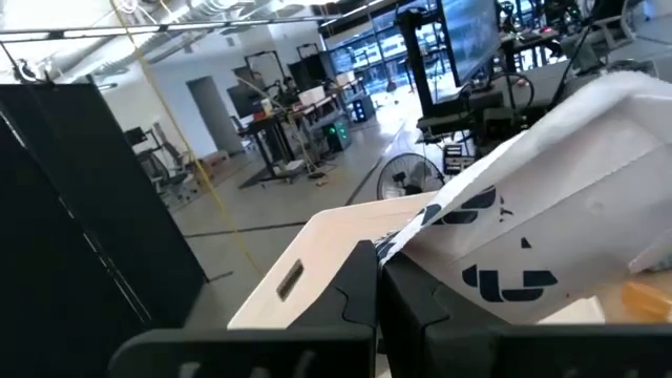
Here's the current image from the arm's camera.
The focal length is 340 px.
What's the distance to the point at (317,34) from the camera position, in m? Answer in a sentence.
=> From the lens, the point at (317,34) is about 4.860 meters away.
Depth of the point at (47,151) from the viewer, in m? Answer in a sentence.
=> Measured from the camera, the point at (47,151) is 1.548 meters away.
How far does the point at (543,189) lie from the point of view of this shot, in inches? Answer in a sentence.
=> The point at (543,189) appears at a camera distance of 3.7 inches.
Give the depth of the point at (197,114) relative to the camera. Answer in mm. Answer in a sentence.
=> The point at (197,114) has a depth from the camera of 4718 millimeters.
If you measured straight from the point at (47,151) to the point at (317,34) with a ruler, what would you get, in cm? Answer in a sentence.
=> The point at (47,151) and the point at (317,34) sit about 405.2 centimeters from each other.
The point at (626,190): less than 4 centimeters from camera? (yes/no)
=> no
